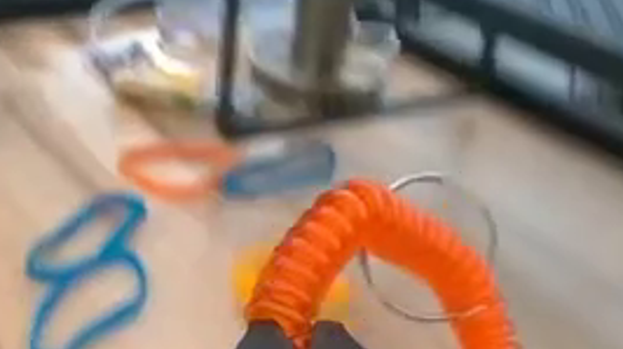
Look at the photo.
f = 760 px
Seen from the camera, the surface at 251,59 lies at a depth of 0.535 metres.
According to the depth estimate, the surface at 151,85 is 0.480 metres from the camera.
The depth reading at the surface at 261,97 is 0.506 metres.
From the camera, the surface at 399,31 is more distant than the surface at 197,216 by 0.268 metres.
